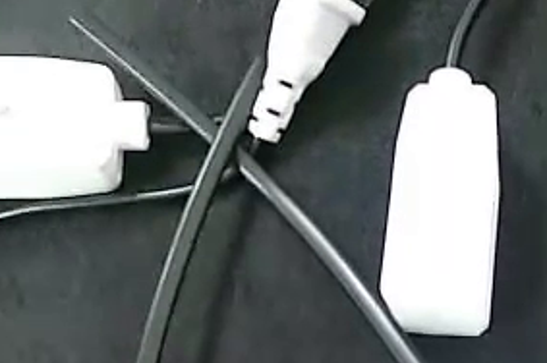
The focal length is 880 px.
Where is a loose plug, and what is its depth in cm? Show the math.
Position in the image: (306, 20)
Edge pixels: (274, 18), (344, 32)
Size in pixels = √((344 - 274)² + (32 - 18)²) = 71 px
True size ≈ 1.7 cm
Depth = focal length × true size / size in pixels = 880 × 1.7 / 71 = 21.1 cm
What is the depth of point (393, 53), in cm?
21.3
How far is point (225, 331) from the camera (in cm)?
20.6
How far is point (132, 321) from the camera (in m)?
0.211
